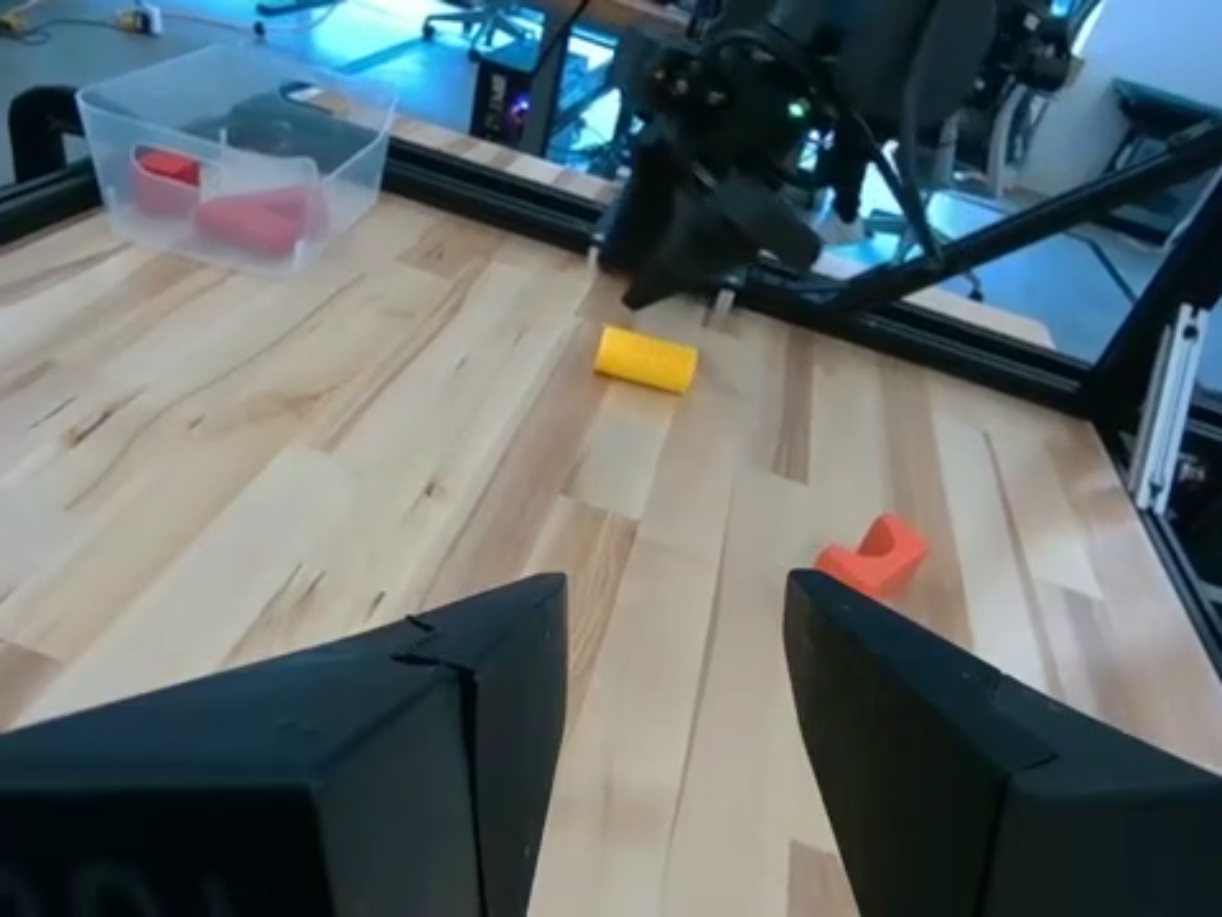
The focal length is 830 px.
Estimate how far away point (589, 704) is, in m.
0.33
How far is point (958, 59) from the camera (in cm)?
35.3
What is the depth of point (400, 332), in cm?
51.0
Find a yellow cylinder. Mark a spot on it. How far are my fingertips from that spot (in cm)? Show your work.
Where the fingertips would meet: at (678, 610), depth: about 11.0 cm
Yellow cylinder: at (647, 360), depth: about 51.6 cm
Ahead = object depth - fingertip depth = 51.6 - 11.0 = 40.6 cm
Right of the fingertips: about 1.9 cm
Down from the fingertips: about -8.5 cm
Distance = sqrt(ahead^2 + right^2 + down^2) = sqrt(40.6^2 + 1.9^2 + (-8.5)^2) = 41.5 cm
